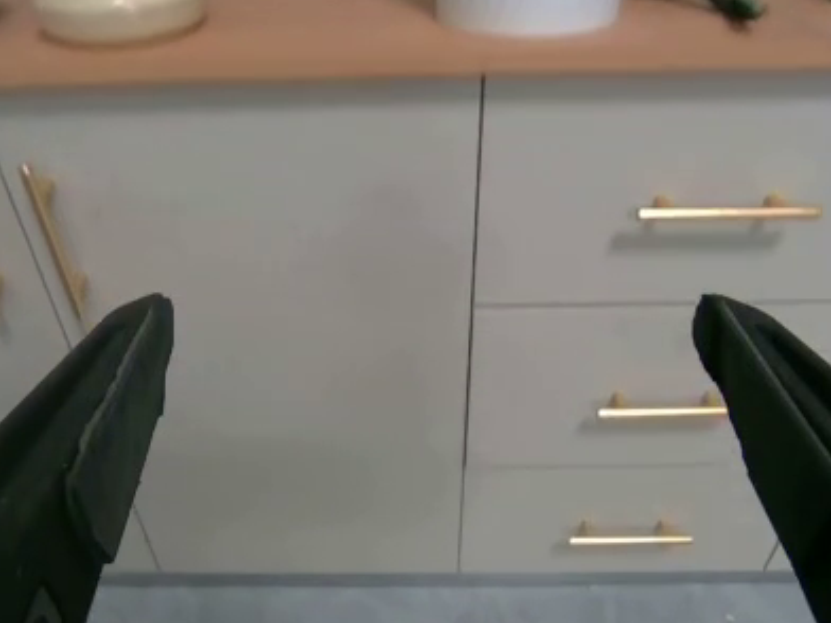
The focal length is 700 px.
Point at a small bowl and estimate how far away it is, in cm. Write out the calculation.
Position in the image: (115, 20)
Endpoints: (34, 9), (204, 9)
Span in pixels = 204 − 34 = 170 px
Actual span ≈ 12.4 cm
Distance from the camera = focal length × actual span ÷ span in pixels = 700 × 12.4 ÷ 170 = 51.1 cm
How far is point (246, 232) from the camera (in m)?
0.587
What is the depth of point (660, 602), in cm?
94.1
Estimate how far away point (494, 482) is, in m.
0.777
